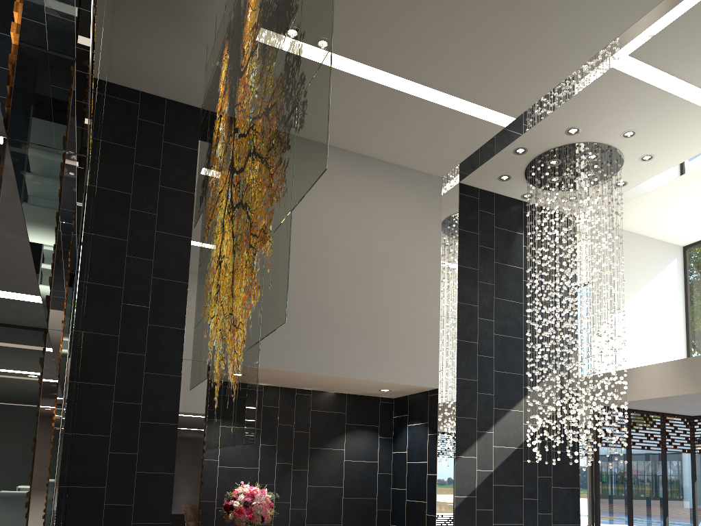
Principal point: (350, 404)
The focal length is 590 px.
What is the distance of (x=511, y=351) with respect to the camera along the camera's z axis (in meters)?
8.90

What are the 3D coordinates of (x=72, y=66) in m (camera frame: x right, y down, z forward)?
(-0.91, -1.11, 1.94)

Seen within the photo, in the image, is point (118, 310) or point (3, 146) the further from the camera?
point (118, 310)

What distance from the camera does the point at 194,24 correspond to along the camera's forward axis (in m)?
5.91

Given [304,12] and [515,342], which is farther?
[515,342]

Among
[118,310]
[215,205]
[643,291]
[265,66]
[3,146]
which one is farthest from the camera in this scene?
[643,291]

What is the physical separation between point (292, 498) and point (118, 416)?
297cm

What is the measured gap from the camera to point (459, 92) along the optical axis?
6777 millimetres

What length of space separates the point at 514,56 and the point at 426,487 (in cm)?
533

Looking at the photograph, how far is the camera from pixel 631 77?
21.1 ft

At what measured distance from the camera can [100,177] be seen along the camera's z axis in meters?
6.67

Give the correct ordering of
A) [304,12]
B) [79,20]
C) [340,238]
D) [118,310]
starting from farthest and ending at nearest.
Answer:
[340,238] → [118,310] → [304,12] → [79,20]

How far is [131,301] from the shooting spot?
21.9 feet

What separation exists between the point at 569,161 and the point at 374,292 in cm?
325

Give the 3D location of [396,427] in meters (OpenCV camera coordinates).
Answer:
(0.72, 0.36, 9.32)

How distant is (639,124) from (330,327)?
14.9 feet

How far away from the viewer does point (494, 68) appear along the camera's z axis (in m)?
6.38

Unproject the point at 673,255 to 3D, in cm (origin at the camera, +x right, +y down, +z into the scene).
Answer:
(586, -270, 1070)

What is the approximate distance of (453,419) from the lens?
27.4 ft

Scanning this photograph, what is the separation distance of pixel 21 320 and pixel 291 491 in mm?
6475

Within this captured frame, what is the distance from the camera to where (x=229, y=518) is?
7.53m

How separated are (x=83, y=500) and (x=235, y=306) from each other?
11.7 ft

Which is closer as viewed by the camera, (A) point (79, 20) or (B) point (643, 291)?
(A) point (79, 20)
